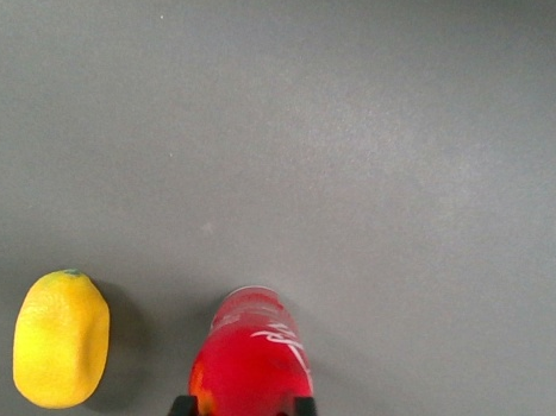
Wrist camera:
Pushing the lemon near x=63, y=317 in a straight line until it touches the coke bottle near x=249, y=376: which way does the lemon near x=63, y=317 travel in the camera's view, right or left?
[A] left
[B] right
B
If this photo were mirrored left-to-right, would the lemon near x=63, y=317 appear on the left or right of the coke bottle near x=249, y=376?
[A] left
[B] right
B
